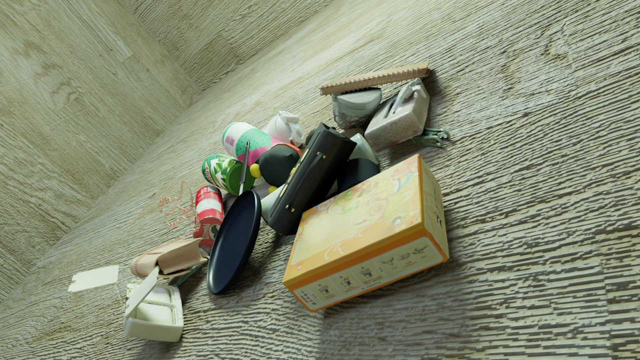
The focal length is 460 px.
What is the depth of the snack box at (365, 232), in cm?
58.7
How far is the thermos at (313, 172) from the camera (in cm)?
83.1
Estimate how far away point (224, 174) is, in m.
1.120
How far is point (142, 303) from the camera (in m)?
0.745
